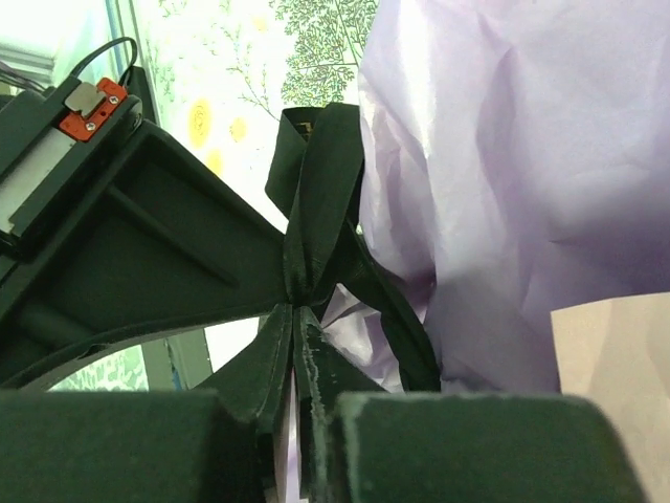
the spot at <494, 194> camera range	0.095 m
the spot at <137, 132> camera distance	0.125 m
distance the spot at <198, 291> to the spot at <494, 194>	0.087 m
viewer distance to the spot at <198, 291>	0.135 m
direct distance the spot at <137, 132>–the spot at <503, 159>	0.097 m
the spot at <288, 263> vs the spot at <7, 159> farther	The spot at <288, 263>
the spot at <503, 159> z-depth	0.092 m
